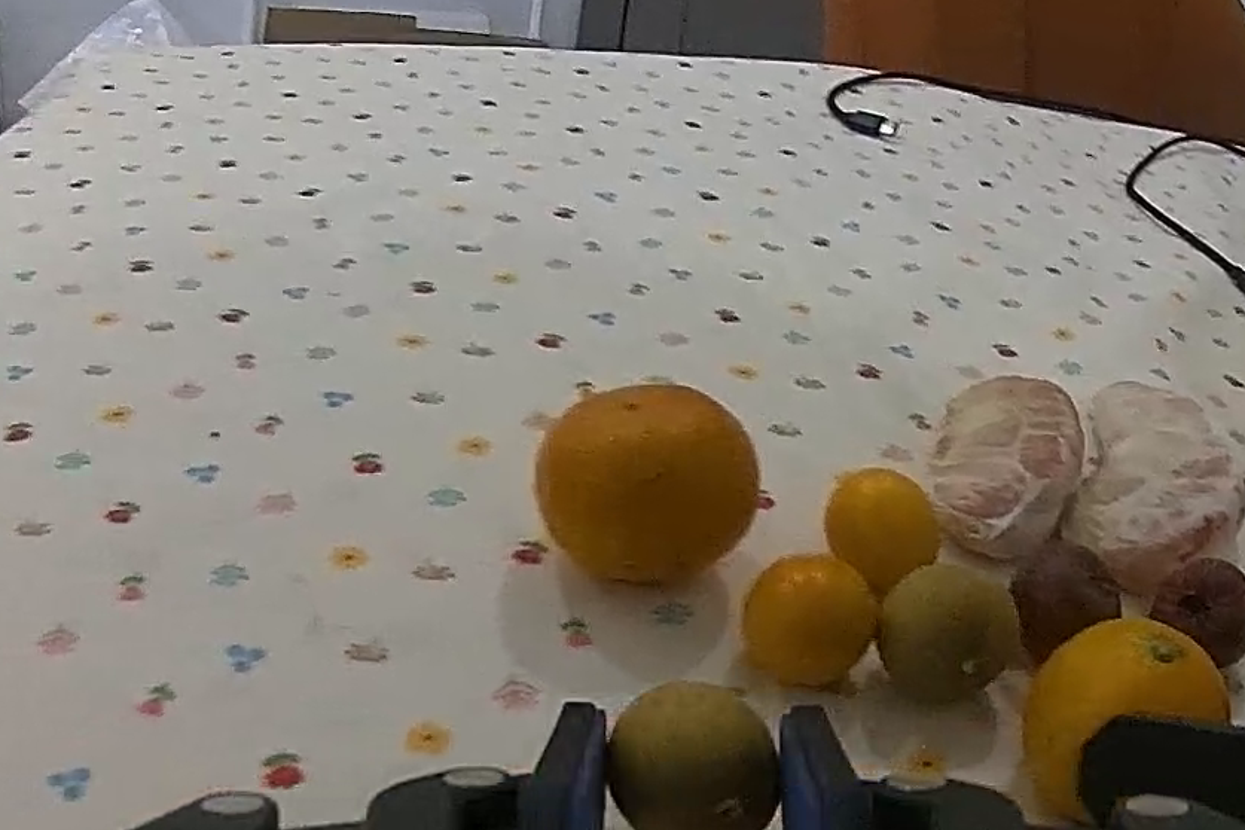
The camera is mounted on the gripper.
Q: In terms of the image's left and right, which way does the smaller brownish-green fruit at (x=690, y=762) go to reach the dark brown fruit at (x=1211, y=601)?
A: Right
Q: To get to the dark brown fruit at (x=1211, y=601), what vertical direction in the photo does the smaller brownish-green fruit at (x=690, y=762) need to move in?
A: Up
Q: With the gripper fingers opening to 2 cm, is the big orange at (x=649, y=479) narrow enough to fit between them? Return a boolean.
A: False
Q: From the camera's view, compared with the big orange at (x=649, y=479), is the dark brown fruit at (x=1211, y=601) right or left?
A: Right
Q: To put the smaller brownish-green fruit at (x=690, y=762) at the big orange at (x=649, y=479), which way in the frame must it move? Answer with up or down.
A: Up
